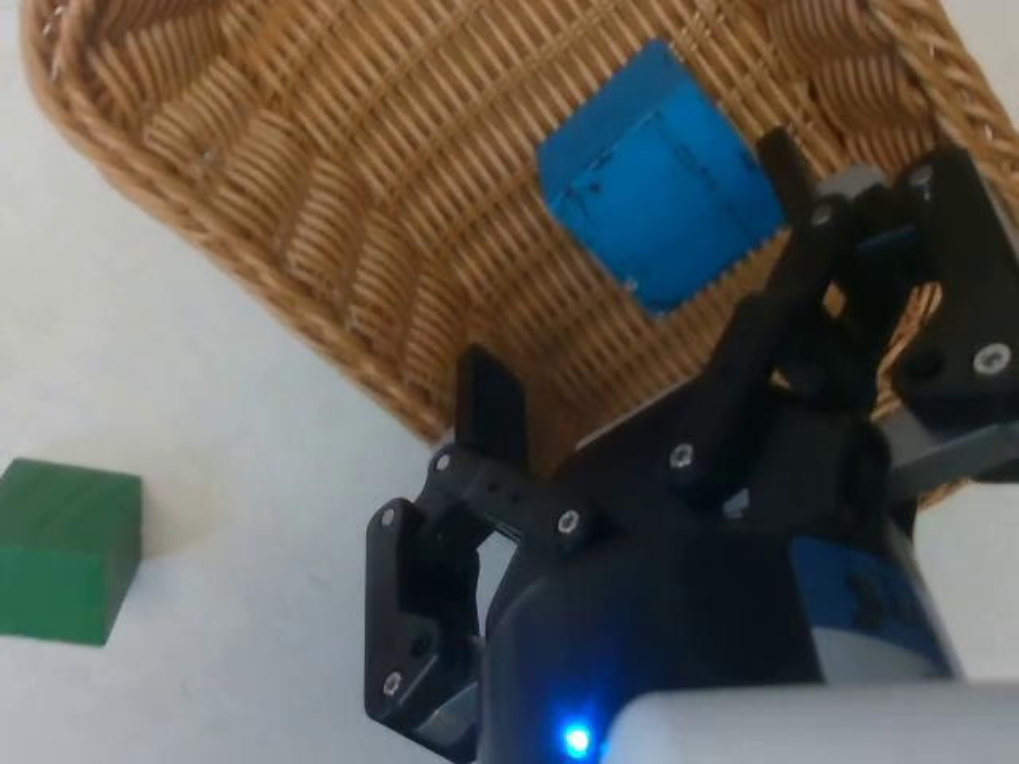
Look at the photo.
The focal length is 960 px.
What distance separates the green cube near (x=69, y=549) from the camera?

Its depth is about 35.6cm.

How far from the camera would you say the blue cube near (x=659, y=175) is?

It's roughly 26.0cm from the lens.

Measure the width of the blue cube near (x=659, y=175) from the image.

5.0cm, roughly.

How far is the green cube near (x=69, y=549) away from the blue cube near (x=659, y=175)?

It comes to 25.1cm.

